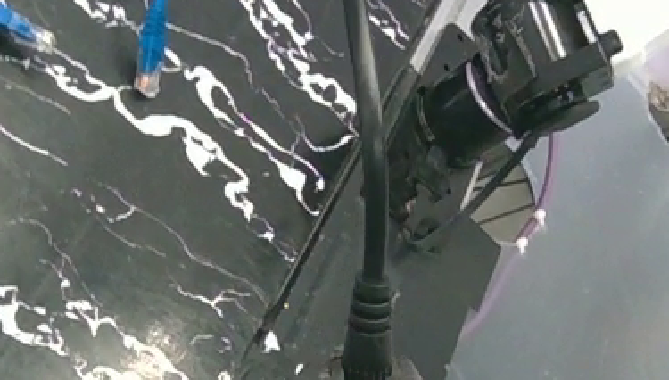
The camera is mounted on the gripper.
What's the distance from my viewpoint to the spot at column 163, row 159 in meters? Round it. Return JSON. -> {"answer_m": 0.43}
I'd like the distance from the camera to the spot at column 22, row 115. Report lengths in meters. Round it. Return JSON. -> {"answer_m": 0.40}
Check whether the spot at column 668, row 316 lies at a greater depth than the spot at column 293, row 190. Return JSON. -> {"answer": true}
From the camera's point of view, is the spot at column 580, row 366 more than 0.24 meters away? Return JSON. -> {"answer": true}
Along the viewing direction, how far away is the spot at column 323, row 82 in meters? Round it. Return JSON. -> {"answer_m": 0.53}
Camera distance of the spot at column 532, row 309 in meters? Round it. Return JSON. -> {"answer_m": 0.56}
